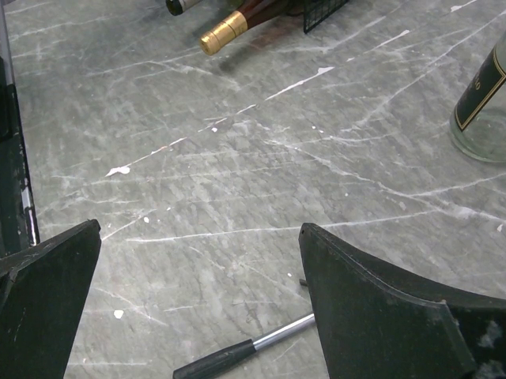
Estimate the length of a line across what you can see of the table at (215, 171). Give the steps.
True size ≈ 50.0 cm
Endpoints: (35, 197), (447, 140)
Apparent size = √((447 - 35)² + (197 - 140)²) = 416 px
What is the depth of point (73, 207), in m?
0.43
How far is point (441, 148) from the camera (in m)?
0.37
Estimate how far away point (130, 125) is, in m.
0.47
